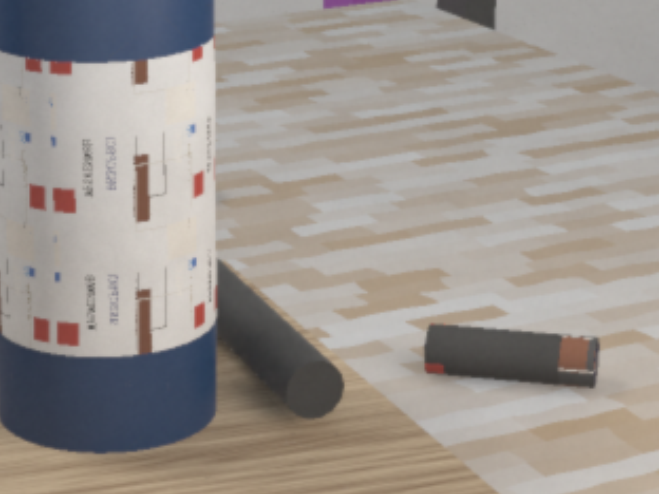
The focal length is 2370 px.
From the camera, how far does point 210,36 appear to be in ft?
2.918

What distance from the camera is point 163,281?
2.933 feet

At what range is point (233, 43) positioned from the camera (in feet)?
5.000

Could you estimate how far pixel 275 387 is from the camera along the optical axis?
944mm
